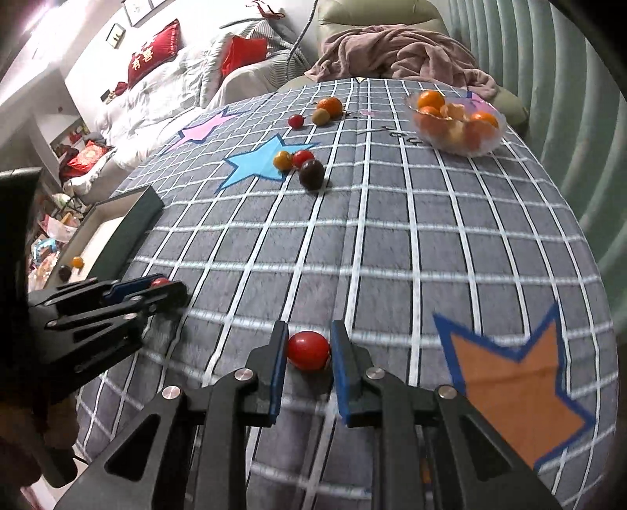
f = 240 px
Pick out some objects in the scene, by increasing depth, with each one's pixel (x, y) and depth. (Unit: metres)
1. orange fruit: [487, 117], 0.163 m
2. clear glass bowl: [468, 138], 0.179 m
3. orange fruit: [431, 110], 0.190 m
4. brown round fruit: [311, 173], 0.200 m
5. orange fruit: [434, 99], 0.204 m
6. orange fruit: [283, 161], 0.232 m
7. shallow rectangular box: [105, 239], 0.272 m
8. brown round fruit: [320, 117], 0.289 m
9. orange fruit: [333, 105], 0.291 m

